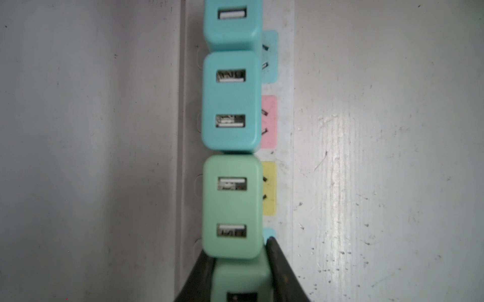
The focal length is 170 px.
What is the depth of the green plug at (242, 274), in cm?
6.9
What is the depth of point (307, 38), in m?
0.143
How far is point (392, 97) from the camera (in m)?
0.137
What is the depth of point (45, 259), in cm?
16.1
